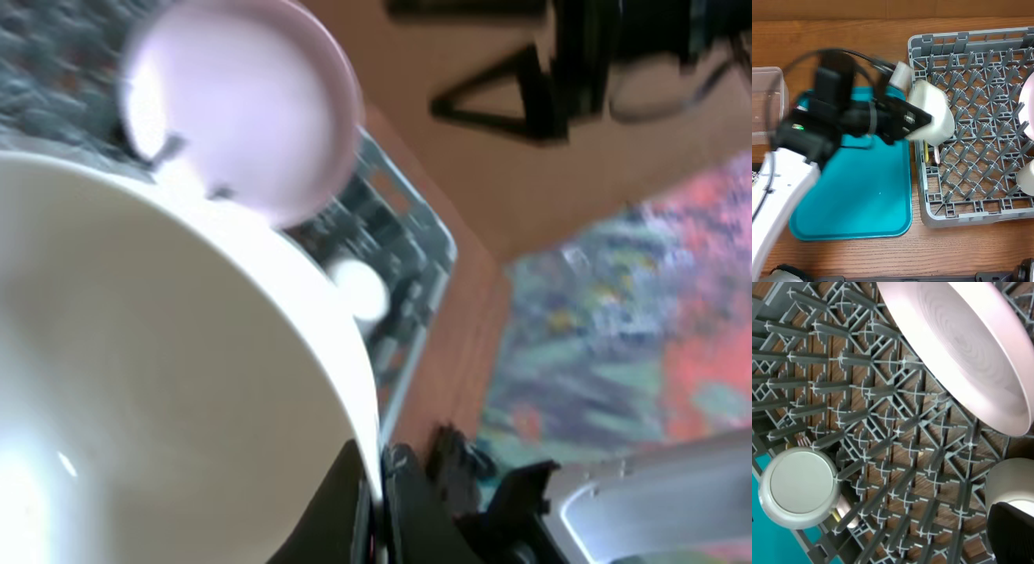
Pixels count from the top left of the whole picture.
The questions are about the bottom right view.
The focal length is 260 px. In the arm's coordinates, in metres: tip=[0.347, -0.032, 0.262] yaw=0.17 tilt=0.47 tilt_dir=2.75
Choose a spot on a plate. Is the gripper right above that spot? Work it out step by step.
Plate: at (957, 344)
Going straight down, the gripper lands at: (949, 414)
Error right in the image ~ 0.007 m
Error up in the image ~ 0.085 m
Image right, in the arm's axes = (cos(yaw), sin(yaw)) = (cos(0.17), sin(0.17)) = (0.986, 0.169)
Image up, in the arm's axes = (-sin(yaw), cos(yaw)) = (-0.169, 0.986)
Move = error right * image right + error up * image up = 0.007 * (0.986, 0.169) + 0.085 * (-0.169, 0.986) = (-0.007, 0.085) m
Goal = tip + move = (0.347, -0.032) + (-0.007, 0.085) = (0.340, 0.053) m
Length of the move = sqrt((-0.007)**2 + 0.085**2) = 0.085 m
Lined up (within 0.02 m)? 0.085 >= 0.02, so no
